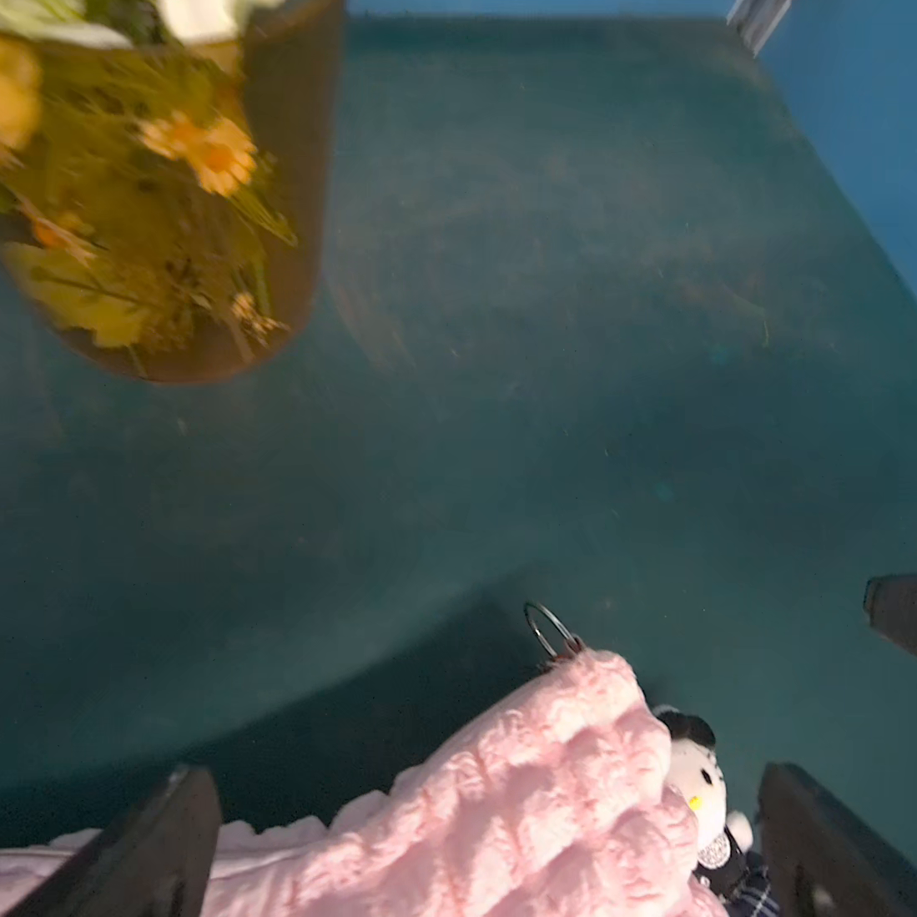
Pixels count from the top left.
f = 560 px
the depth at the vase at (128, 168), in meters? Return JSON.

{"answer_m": 0.167}

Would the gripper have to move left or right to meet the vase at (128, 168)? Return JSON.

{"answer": "left"}

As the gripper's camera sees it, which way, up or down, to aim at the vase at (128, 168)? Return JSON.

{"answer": "up"}

